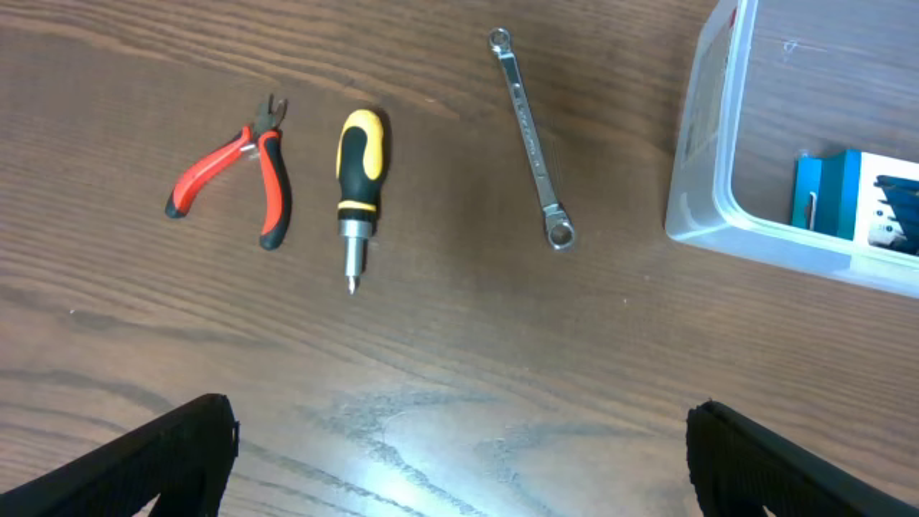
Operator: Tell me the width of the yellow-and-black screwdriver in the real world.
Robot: 2.4cm
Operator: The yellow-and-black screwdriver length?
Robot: 11.0cm
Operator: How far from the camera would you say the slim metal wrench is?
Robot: 31.6cm
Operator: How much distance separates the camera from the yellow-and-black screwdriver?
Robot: 30.0cm
